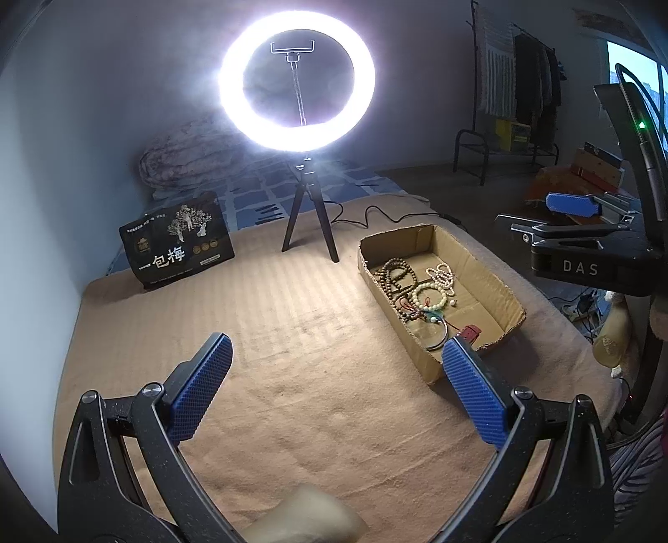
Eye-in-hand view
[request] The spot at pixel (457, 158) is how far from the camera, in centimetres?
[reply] 180.6 cm.
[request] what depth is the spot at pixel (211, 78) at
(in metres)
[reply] 0.959 m.
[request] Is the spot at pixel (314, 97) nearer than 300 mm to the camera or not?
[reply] No.
